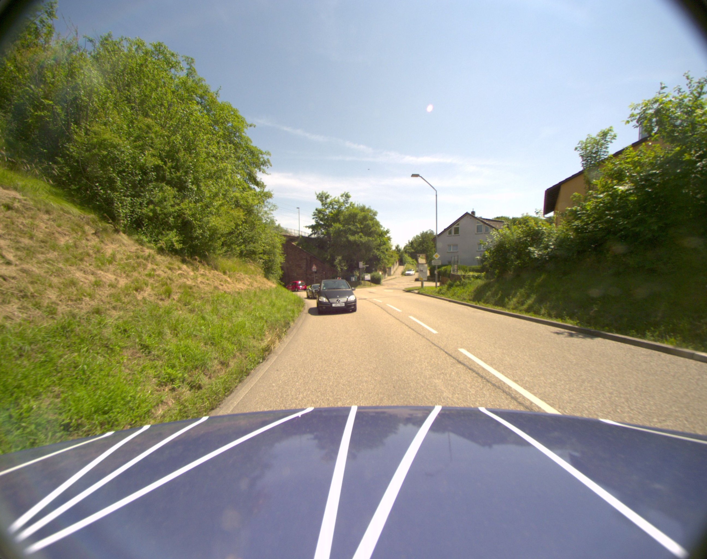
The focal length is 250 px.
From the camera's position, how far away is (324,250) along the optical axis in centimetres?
4449

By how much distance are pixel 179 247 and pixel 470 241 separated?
137 feet

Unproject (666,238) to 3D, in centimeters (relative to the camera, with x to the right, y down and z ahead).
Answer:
(850, -118, 678)

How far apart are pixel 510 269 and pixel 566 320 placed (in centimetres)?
542

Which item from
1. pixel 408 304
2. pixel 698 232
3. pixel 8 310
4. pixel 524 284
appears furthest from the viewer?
pixel 408 304

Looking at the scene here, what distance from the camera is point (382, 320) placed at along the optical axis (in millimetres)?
9300

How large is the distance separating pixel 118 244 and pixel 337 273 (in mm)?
36444

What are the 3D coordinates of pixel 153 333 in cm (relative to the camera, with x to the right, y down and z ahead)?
(-310, 78, 382)

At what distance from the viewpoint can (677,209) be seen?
7036 millimetres

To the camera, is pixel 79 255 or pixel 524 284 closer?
pixel 79 255

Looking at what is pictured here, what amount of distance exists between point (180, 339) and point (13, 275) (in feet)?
7.00

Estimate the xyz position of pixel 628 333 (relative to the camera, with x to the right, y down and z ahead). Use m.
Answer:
(6.58, 1.22, 5.97)

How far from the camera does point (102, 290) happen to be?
13.5ft

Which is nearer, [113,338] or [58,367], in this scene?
[58,367]

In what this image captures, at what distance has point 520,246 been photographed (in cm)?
1204

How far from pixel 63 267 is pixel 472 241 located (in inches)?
1755

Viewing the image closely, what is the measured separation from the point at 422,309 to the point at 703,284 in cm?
771

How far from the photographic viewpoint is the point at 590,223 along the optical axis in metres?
9.08

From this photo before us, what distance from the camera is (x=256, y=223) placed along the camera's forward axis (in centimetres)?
1520

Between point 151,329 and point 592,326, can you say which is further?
point 592,326

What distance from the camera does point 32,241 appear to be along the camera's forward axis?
13.9 ft

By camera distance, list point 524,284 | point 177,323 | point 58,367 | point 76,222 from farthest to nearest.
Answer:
1. point 524,284
2. point 76,222
3. point 177,323
4. point 58,367

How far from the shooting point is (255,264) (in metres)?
13.6
